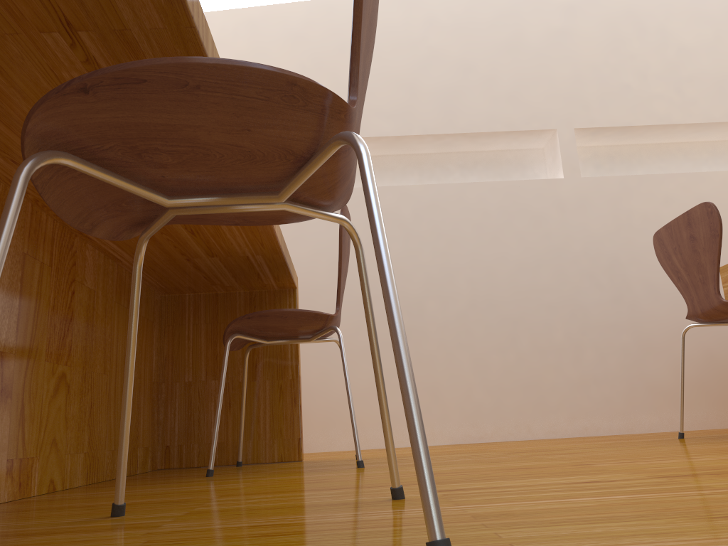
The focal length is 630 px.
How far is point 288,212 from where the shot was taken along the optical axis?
77 cm

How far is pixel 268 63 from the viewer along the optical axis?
125 inches

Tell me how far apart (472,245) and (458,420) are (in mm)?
804

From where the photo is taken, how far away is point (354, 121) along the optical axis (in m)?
0.63

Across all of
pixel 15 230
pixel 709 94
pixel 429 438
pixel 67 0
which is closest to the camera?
pixel 67 0

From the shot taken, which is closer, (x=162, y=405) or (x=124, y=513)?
(x=124, y=513)

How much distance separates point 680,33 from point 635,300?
145 centimetres

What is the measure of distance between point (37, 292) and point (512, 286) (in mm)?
2130

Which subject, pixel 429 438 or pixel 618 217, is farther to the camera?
pixel 618 217

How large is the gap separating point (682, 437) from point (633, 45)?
2.09m

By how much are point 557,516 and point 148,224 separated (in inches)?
23.1

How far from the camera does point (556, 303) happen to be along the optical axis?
9.50ft

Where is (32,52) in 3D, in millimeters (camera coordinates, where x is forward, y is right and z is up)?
(769, -404, 268)

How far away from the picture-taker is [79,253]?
4.80 ft

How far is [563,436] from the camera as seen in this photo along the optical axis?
2756 millimetres

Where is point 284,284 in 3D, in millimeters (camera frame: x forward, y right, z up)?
(2049, -260, -38)

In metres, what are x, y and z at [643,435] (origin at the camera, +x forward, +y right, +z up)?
(2.53, 1.12, -0.65)

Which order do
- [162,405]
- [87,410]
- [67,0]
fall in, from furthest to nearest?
[162,405]
[87,410]
[67,0]

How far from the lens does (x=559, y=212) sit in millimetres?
3003

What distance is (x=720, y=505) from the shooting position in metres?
0.61

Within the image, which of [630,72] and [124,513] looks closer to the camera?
[124,513]

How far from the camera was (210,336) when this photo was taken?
2.06 meters

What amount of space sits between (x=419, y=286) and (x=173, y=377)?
126 cm
